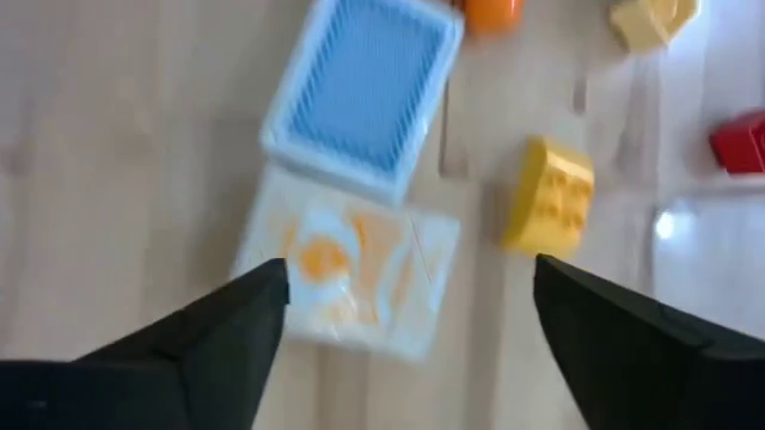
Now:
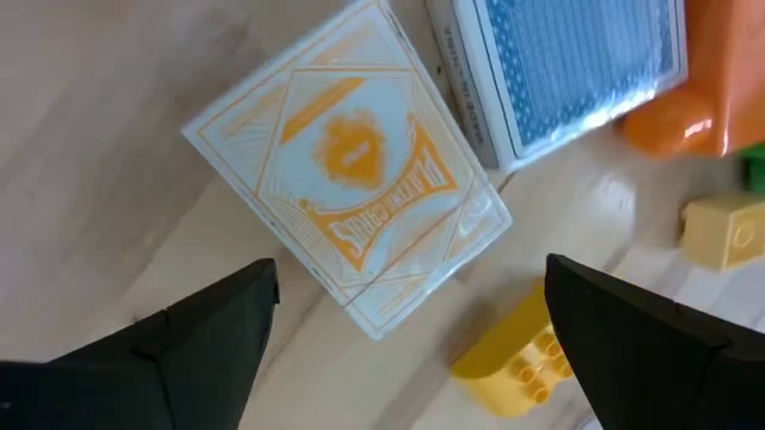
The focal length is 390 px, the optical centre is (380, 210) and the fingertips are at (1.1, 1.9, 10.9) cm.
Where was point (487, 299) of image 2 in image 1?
[494, 178]
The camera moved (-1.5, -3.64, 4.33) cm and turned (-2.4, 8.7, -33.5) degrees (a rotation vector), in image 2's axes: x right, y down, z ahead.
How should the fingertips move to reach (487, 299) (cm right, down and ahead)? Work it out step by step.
Same point in image 1: (494, 178)
Lens distortion: small
Corrected for the turn = (494, 178) rotated by (2.4, -8.7, 33.5) degrees = (439, 213)
Disparity in y = 213 - 299 = -86 px
Pixels from centre = 213 - 210 = 3 px
Depth = (focal length · move down - pixels from centre · move ahead) / disparity = (390 · (-3.64) - 3 · 4.33) / (-86) = (-1419.6 - 12.99) / (-86) = -1432.59 / (-86) = 16.7 cm
Right of the camera = (x - centre x) · depth / focal length = (487 - 380) · 16.7 / 390 = 4.6 cm
Down from the camera = (y - centre y) · depth / focal length = (299 - 210) · 16.7 / 390 = 3.8 cm
From the fingertips = (right, down, depth) - fingertips = (4.6, 3.8, 16.7) - (1.1, 1.9, 10.9) = (3.5, 1.9, 5.8) cm
Between the fingers? no
